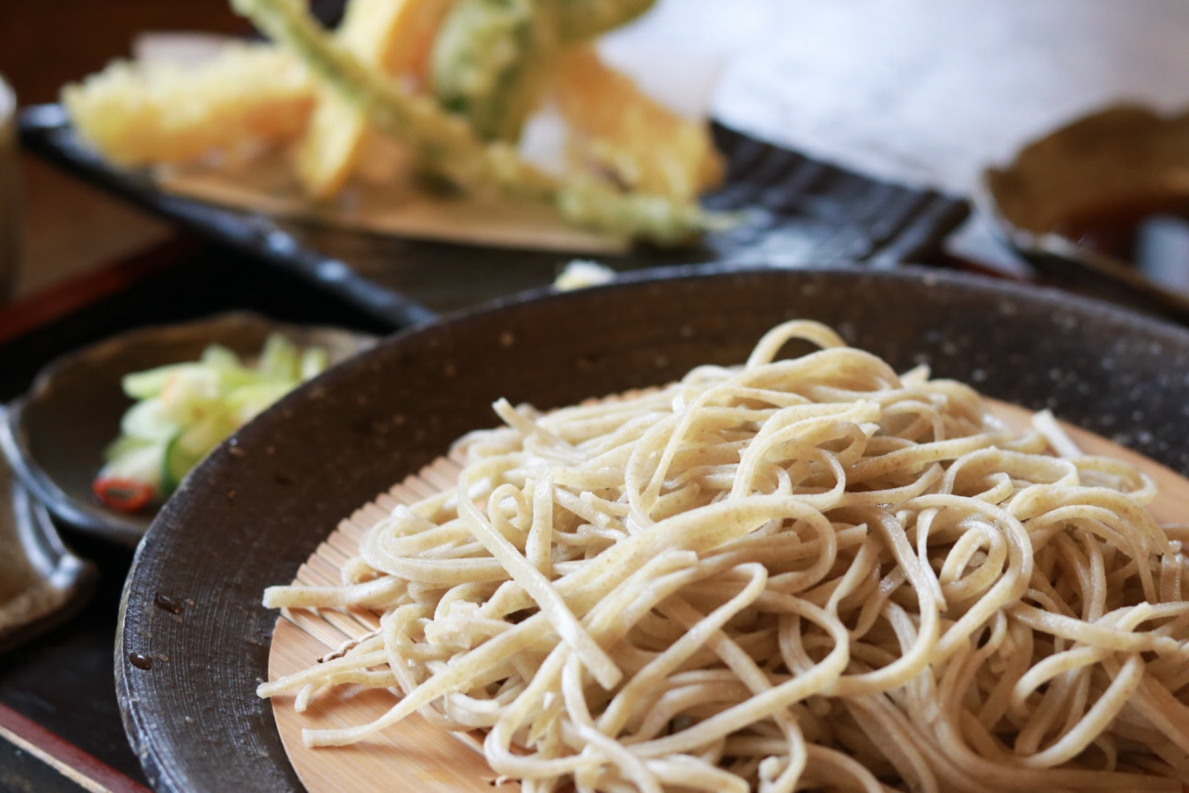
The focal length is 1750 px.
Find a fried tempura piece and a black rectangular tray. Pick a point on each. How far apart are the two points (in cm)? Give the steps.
Fried tempura piece: pixel (193, 106), depth ≈ 44.4 cm
Black rectangular tray: pixel (477, 276), depth ≈ 43.0 cm
Difference across the image ≈ 8.5 cm
Depth difference = 44.4 - 43.0 = 1.4 cm
Total distance = √(difference across the image² + depth difference²) = √(8.5² + 1.4²) = 8.6 cm
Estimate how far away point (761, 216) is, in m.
0.457
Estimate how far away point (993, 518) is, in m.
0.272
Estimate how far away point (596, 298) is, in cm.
33.8
